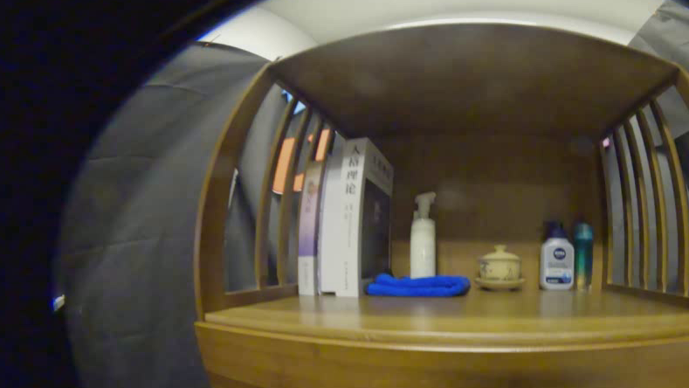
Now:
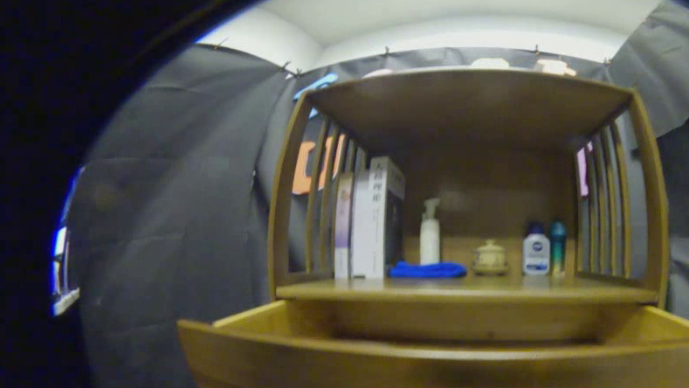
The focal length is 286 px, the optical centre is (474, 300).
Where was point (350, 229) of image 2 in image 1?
[317, 231]
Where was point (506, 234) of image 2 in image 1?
[519, 238]
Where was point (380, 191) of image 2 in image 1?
[355, 181]
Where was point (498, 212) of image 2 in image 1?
[509, 211]
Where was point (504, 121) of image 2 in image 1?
[517, 95]
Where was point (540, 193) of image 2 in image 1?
[560, 188]
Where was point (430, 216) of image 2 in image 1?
[423, 215]
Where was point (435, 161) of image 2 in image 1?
[430, 149]
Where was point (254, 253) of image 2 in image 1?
[235, 261]
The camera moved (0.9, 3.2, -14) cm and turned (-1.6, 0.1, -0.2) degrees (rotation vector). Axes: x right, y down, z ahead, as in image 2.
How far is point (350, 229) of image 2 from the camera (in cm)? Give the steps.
Same point in image 1: (317, 231)
Lens distortion: too large to triangulate
Depth ≈ 50.4 cm
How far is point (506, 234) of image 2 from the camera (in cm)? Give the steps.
Same point in image 1: (519, 238)
Lens distortion: too large to triangulate
Depth ≈ 66.3 cm
